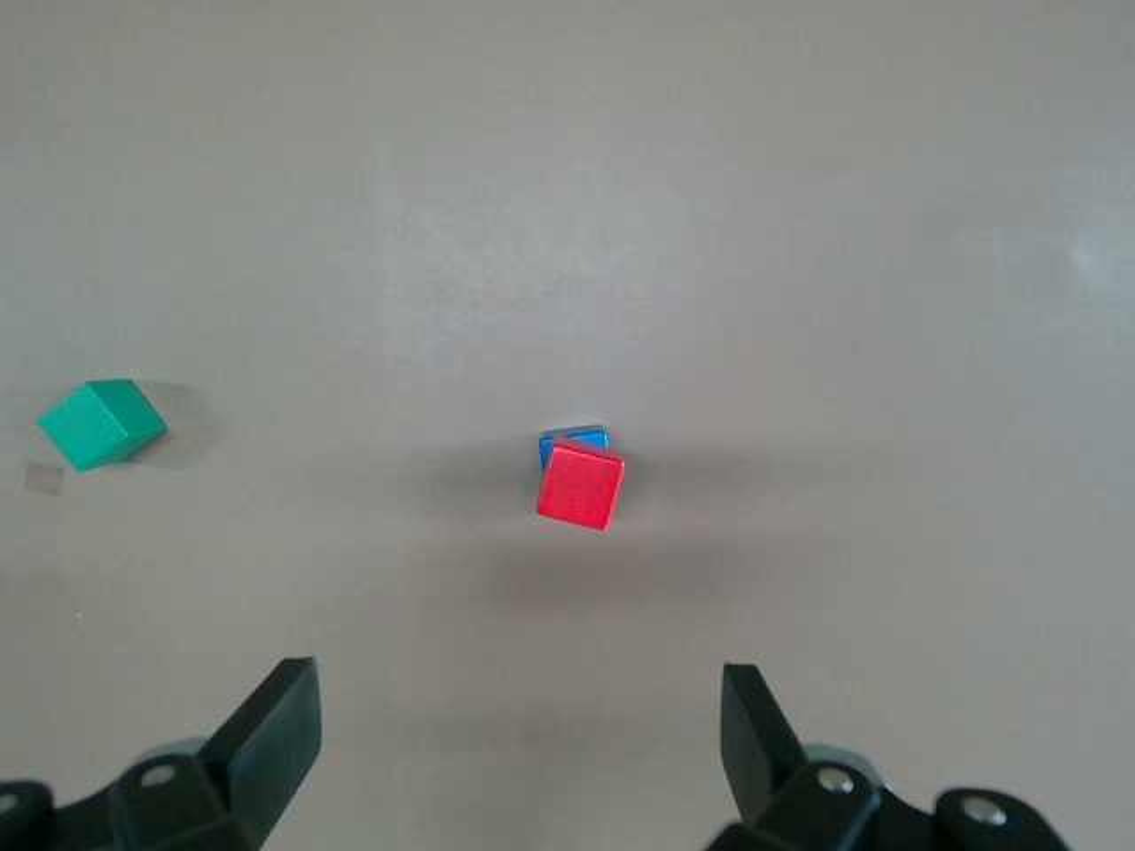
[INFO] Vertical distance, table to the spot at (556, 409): 0 cm
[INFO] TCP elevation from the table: 39 cm
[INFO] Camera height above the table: 54 cm
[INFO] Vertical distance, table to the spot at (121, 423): 5 cm
